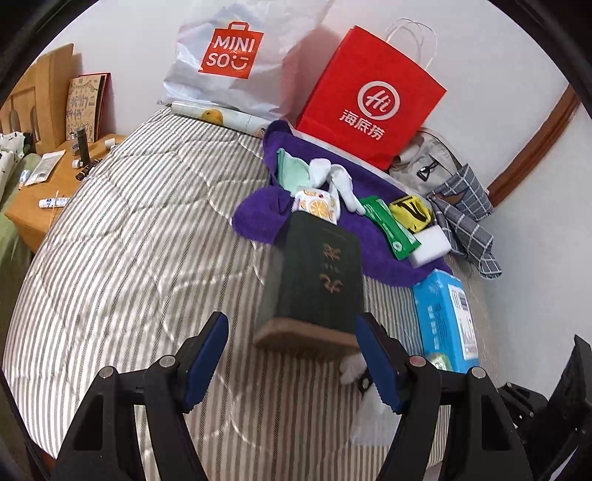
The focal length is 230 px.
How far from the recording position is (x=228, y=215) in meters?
0.255

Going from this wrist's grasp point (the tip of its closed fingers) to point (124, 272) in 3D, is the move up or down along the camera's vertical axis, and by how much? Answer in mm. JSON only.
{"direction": "up", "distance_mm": 21}

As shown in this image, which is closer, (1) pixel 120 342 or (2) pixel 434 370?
(2) pixel 434 370

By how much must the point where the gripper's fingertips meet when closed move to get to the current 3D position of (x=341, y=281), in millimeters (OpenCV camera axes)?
(41, -15, 54)

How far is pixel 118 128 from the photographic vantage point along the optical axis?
1.479 feet

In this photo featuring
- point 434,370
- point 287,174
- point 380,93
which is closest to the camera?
point 434,370

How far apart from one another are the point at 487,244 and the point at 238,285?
1.538 feet

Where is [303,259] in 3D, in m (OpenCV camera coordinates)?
(0.009, 0.002, 0.181)

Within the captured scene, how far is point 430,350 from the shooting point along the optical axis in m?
0.254

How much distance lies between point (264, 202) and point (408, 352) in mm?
260

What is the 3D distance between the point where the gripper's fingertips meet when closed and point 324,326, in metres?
0.037

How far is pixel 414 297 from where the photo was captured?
314mm

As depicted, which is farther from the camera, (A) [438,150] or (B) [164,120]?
(A) [438,150]

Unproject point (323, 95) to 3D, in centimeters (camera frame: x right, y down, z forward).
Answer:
(5.9, -30.6, 34.8)

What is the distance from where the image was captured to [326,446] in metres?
0.158

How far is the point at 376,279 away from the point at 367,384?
148mm

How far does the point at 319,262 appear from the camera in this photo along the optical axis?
0.185 meters

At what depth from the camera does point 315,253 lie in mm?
189

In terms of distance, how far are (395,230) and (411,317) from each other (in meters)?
0.142

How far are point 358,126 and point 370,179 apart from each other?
117mm

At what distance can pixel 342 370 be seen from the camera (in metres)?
0.206

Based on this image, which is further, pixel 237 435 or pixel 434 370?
pixel 237 435

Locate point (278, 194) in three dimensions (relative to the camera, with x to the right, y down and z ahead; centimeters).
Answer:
(-1.6, -7.2, 25.6)

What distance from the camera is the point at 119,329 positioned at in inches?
5.67

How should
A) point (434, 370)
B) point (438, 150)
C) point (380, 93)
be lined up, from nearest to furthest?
point (434, 370) → point (380, 93) → point (438, 150)

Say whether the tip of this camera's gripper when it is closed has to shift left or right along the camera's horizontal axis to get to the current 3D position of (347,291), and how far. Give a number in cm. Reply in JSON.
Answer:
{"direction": "right", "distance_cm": 4.5}

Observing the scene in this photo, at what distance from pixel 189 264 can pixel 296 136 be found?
28.0cm
